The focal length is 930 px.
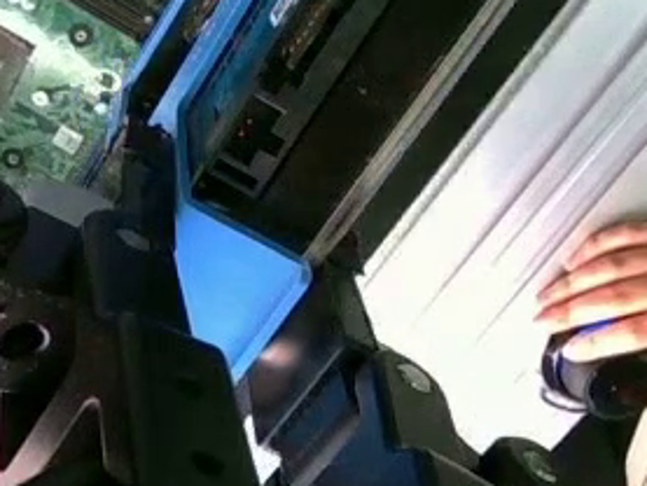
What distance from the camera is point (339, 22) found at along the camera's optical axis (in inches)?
5.45

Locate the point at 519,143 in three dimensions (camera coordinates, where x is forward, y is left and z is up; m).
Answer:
(0.525, -0.104, 0.053)

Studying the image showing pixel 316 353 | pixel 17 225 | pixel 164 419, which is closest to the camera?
pixel 164 419

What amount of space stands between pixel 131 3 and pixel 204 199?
0.325 meters

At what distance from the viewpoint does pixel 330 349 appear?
0.439 feet

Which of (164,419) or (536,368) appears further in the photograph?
(536,368)

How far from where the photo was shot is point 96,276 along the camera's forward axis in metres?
0.104

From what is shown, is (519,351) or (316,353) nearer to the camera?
(316,353)

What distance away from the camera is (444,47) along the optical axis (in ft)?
0.458

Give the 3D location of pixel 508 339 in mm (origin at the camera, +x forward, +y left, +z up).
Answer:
(579, -109, -59)

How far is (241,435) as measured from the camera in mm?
88

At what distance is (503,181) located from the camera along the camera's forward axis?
21.02 inches

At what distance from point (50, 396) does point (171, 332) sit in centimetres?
2.2

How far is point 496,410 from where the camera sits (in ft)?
1.973

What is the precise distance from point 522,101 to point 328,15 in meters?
0.393

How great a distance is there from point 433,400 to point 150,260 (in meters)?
0.043

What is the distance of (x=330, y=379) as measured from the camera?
131 millimetres

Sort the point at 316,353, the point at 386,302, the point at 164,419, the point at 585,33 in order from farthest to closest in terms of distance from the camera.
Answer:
1. the point at 386,302
2. the point at 585,33
3. the point at 316,353
4. the point at 164,419

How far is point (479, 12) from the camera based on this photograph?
0.452 ft

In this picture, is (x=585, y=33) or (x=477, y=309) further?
(x=477, y=309)

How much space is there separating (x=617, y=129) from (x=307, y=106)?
0.420 m

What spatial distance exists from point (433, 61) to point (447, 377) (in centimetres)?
46.2

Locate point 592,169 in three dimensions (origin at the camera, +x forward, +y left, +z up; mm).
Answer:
(538, -145, 39)
